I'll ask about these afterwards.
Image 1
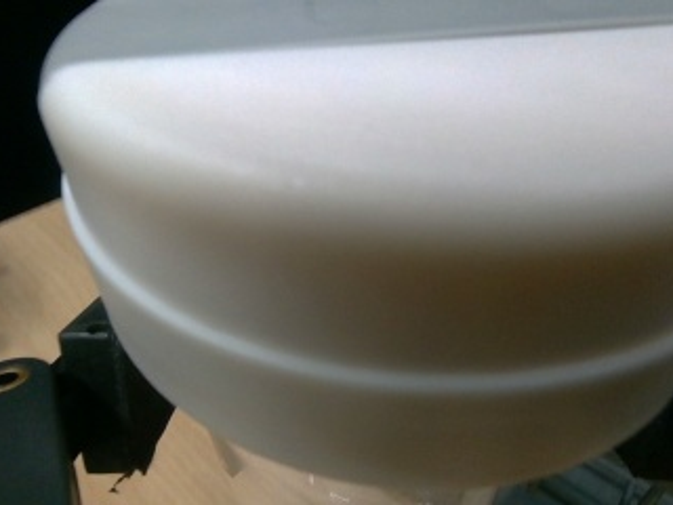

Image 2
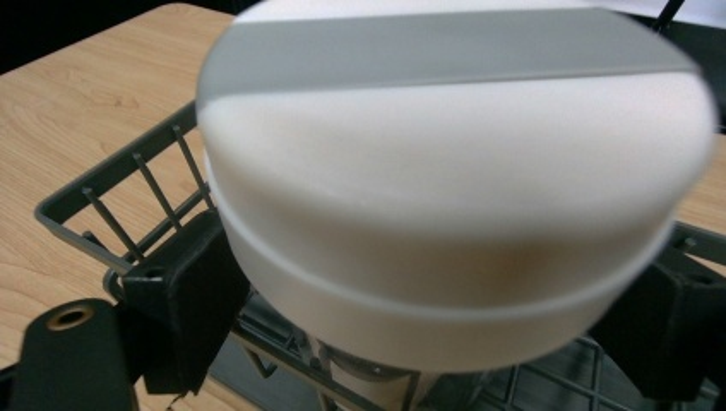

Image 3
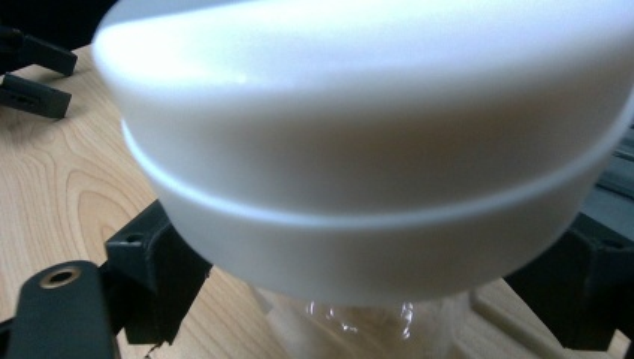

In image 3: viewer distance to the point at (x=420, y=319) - 10.7 cm
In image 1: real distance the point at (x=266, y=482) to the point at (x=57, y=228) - 32.4 cm
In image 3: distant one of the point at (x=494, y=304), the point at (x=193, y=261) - the point at (x=494, y=304)
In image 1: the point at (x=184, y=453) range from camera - 23.5 cm
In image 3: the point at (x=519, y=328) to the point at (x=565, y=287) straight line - 6.3 cm
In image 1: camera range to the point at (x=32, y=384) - 6.2 cm
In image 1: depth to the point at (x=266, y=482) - 22.2 cm
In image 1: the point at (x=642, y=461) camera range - 7.6 cm
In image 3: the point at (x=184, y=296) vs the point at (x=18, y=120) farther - the point at (x=18, y=120)
